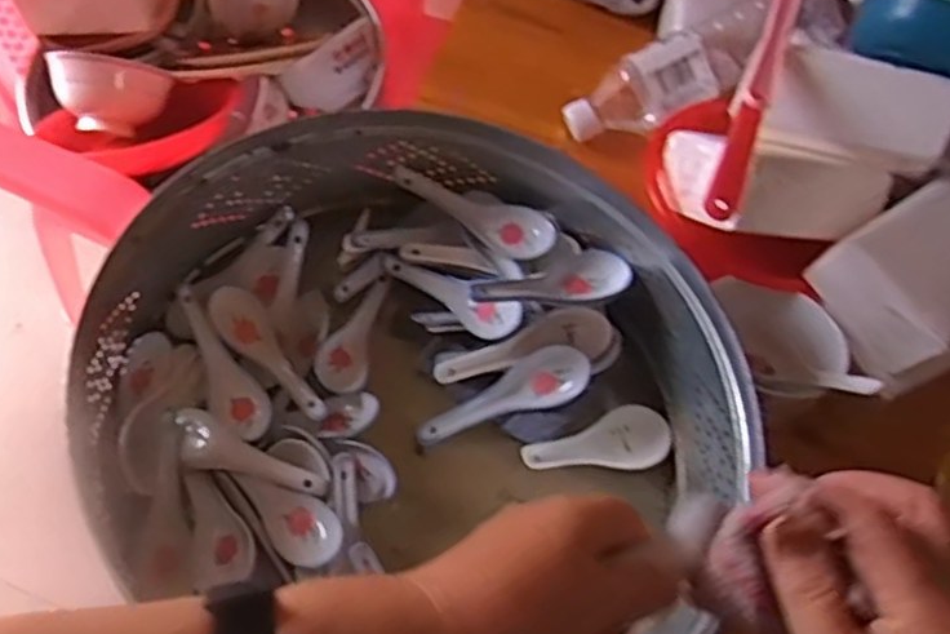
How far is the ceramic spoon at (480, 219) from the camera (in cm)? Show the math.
Edge pixels: (392, 177), (558, 233)
Physical span across the view ~ 12.9 cm
Span in the image = sqrt((558 - 392)**2 + (233 - 177)**2) = 175 px
Focal length ~ 840 px
Distance from the camera = focal length * physical span / span in the image = 840 * 12.9 / 175 = 61.9 cm
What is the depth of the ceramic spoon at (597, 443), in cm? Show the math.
Edge pixels: (524, 446), (672, 445)
Physical span across the view ~ 10.2 cm
Span in the image = sqrt((672 - 524)**2 + (446 - 445)**2) = 148 px
Distance from the camera = focal length * physical span / span in the image = 840 * 10.2 / 148 = 57.9 cm
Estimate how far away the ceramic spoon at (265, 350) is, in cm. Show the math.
Edge pixels: (227, 285), (311, 418)
Physical span across the view ~ 11.1 cm
Span in the image = sqrt((311 - 227)**2 + (418 - 285)**2) = 157 px
Distance from the camera = focal length * physical span / span in the image = 840 * 11.1 / 157 = 59.4 cm
